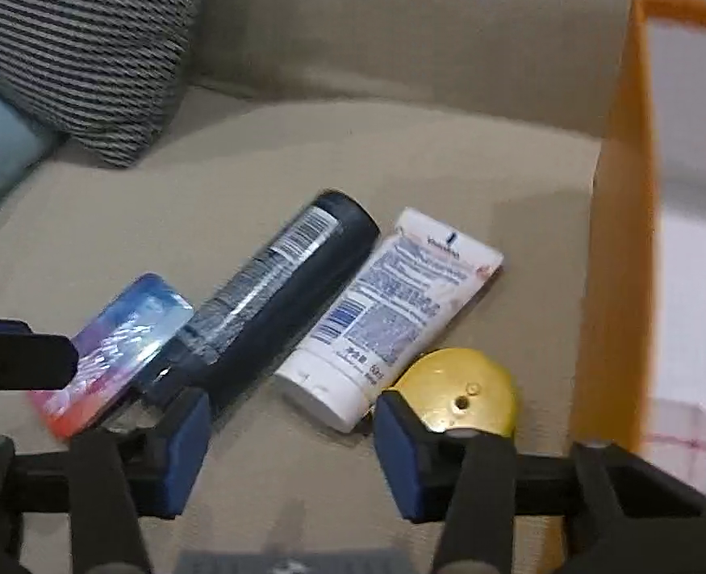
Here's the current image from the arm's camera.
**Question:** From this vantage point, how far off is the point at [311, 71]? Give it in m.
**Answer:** around 0.401 metres

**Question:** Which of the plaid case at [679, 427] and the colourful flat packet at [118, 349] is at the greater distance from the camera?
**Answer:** the colourful flat packet

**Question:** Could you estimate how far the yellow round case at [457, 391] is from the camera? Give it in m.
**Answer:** around 0.236 metres

